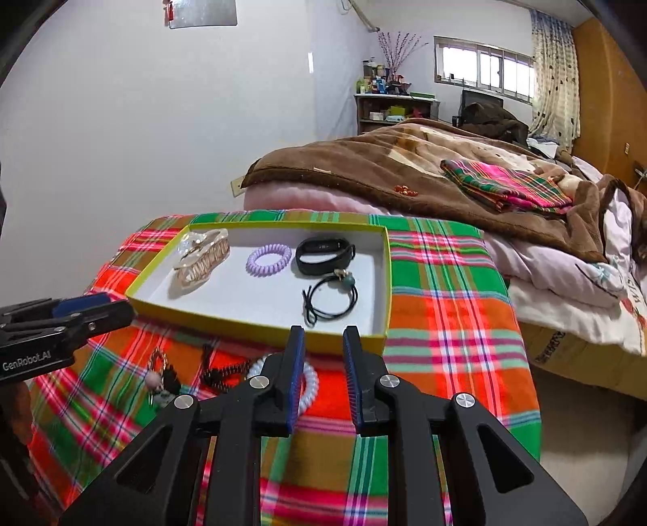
The distance from the camera to point 209,354 comes out to 19 centimeters.
For the brown blanket seen at 384,170 versus the plaid cloth seen at 445,316, closer to the camera is the plaid cloth.
The dark clip seen at 224,370 has a depth from the camera of 18 centimeters.
When point 526,180 and point 163,404 are compared by distance to the camera, the closer is point 163,404.
